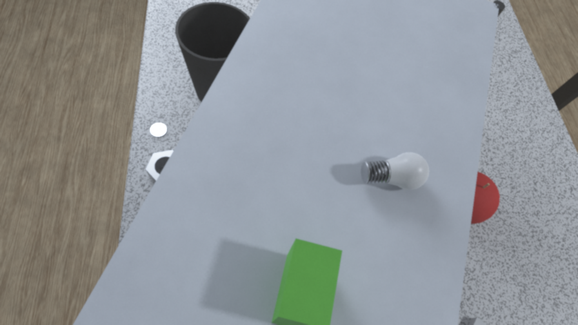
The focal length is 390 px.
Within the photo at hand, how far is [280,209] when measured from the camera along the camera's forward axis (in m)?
0.280

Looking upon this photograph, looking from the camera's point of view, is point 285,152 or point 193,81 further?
point 193,81

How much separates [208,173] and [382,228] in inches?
5.28

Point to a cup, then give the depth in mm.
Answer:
(208, 40), 500 mm

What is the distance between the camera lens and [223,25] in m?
0.484

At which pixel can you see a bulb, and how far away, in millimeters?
(397,171), 280 millimeters

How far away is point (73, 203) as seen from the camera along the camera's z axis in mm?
1252

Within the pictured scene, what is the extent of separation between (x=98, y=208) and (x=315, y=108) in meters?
1.144

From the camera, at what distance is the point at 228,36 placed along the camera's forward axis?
1.629ft

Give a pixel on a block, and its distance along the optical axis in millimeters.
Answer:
(308, 285), 217 millimeters

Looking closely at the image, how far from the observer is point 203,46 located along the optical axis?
1.649 feet

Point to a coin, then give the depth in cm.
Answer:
(158, 129), 49.9 cm

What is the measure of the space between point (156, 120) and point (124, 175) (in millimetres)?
901

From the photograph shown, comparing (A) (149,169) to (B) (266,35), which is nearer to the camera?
(B) (266,35)

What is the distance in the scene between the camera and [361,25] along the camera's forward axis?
1.228 feet

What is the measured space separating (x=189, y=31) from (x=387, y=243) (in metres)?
0.345

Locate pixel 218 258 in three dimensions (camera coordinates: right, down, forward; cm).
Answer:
(-4.7, 6.4, 25.9)

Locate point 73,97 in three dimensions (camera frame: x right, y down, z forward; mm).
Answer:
(-788, -240, 1425)

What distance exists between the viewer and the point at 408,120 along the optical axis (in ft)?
1.084

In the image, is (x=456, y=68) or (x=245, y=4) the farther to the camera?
(x=245, y=4)

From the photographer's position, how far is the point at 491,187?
0.455 m
